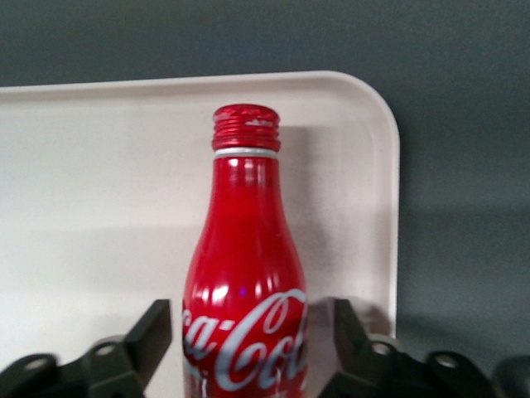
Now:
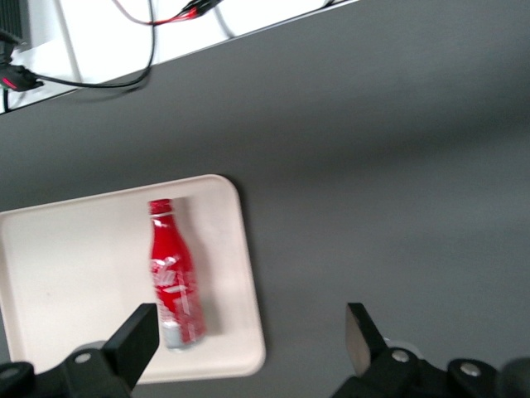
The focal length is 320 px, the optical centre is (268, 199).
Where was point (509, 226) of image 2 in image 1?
out of view
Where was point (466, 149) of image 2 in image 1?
out of view
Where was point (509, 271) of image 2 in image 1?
out of view
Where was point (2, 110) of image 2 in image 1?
out of view
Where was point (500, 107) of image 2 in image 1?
out of view
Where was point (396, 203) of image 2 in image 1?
out of view
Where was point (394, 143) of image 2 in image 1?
out of view
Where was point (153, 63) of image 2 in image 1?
out of view
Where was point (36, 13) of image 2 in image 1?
out of view
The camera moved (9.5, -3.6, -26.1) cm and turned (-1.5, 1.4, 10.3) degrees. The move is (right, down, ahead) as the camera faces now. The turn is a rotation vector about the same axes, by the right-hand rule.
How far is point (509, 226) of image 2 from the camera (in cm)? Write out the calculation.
In image 1: out of view, so can't triangulate
Depth ~ 38.1 cm
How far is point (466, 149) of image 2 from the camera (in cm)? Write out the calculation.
In image 1: out of view, so can't triangulate
Depth ~ 38.4 cm
